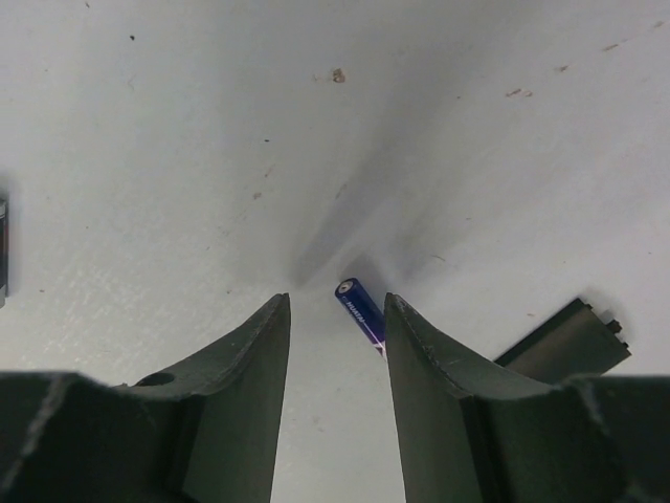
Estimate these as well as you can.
At what distance from the camera does the surface at (564, 27) appear, in inches? Approximately 5.0 inches.
ok so the surface at (180, 254) and the surface at (369, 383), which one is further away from the camera in this shot The surface at (369, 383), by depth.
How far back from the lens is the surface at (303, 302), in inches? Maybe 6.5 inches.
Camera distance of the surface at (109, 24), in inches? Somewhere near 4.8 inches.
How far is the surface at (179, 299) located from the surface at (369, 383), in inches? About 3.5 inches, straight-line.
Along the viewing direction, how far away is the surface at (533, 195), in inches? Its depth is about 5.9 inches.
Compute the depth of the surface at (179, 299) in camera coordinates. Answer in inches. 6.4 inches.
